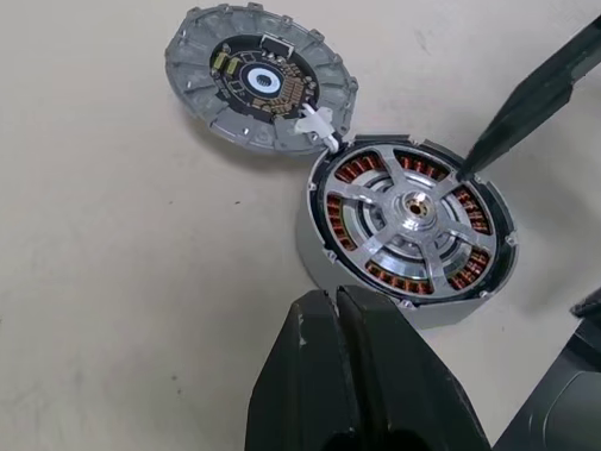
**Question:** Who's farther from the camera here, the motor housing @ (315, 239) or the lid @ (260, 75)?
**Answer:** the lid

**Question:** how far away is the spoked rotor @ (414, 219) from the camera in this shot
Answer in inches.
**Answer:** 8.0 inches

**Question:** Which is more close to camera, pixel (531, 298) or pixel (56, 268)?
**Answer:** pixel (56, 268)

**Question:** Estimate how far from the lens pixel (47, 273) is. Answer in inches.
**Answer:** 7.0 inches

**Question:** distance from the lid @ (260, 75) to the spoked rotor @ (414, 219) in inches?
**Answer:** 4.0 inches

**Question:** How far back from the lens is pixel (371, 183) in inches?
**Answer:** 8.3 inches

